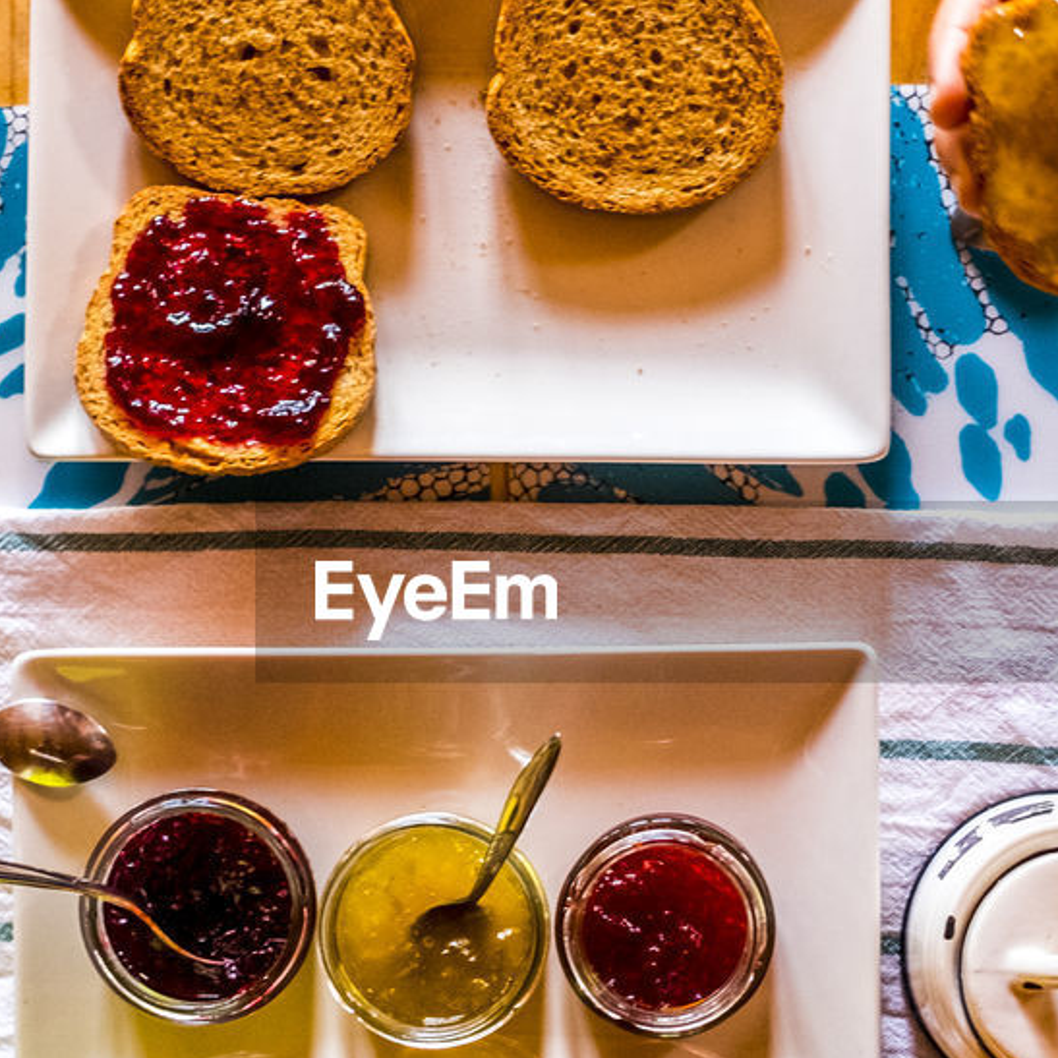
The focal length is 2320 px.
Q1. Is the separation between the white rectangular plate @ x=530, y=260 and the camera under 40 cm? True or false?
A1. false

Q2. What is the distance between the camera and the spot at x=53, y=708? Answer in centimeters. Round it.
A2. Close to 75 cm.

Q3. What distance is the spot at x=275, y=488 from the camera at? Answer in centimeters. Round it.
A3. About 78 cm from the camera.

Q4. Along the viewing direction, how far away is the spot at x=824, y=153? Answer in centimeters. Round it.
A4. It's about 78 cm away.

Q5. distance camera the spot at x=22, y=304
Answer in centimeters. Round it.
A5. About 80 cm.

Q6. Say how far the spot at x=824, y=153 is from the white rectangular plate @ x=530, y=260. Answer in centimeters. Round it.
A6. Roughly 11 cm in a straight line.

